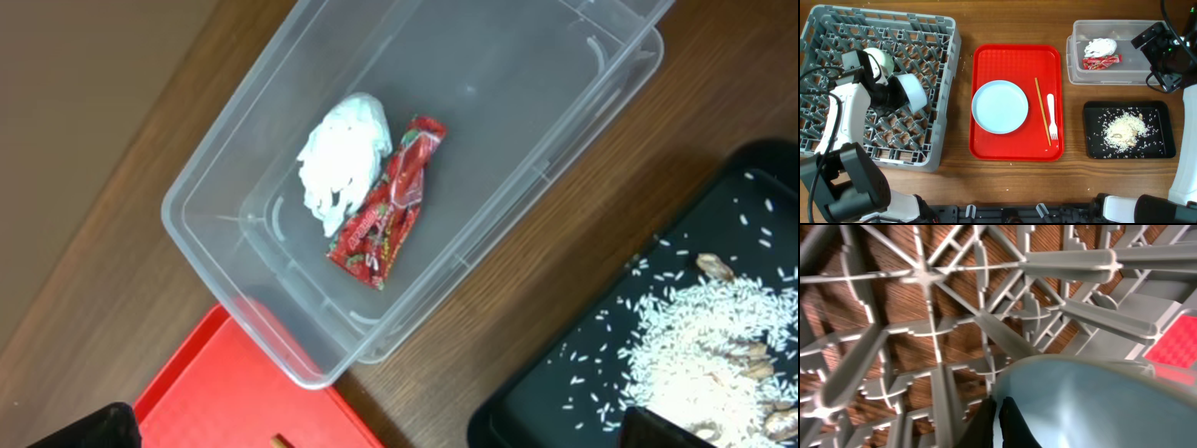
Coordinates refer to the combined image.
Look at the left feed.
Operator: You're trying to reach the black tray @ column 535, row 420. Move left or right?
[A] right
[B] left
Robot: A
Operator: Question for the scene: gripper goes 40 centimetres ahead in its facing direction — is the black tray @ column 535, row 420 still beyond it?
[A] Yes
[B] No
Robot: B
